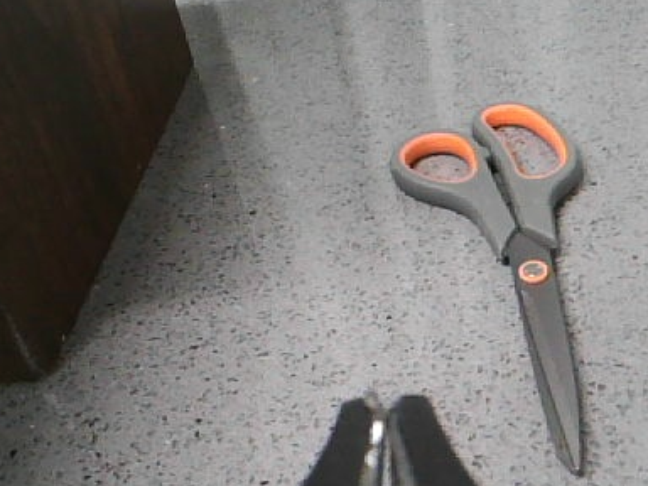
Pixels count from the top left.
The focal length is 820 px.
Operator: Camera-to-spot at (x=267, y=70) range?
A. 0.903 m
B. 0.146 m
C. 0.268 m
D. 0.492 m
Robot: D
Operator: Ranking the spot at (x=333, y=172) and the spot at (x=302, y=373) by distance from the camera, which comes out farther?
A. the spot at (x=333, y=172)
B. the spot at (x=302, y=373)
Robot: A
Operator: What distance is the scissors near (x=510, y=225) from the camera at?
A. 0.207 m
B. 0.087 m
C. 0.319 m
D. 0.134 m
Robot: C
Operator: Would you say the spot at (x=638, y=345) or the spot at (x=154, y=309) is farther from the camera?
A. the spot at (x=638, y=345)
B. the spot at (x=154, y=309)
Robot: B
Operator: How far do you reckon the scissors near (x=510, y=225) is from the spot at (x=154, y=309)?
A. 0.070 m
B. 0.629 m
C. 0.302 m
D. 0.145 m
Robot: D
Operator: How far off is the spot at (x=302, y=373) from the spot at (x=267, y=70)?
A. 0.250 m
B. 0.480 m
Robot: A
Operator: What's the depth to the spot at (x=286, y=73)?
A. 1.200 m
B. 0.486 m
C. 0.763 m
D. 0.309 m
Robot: B
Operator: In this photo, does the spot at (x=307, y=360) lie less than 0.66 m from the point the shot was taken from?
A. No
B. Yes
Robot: B
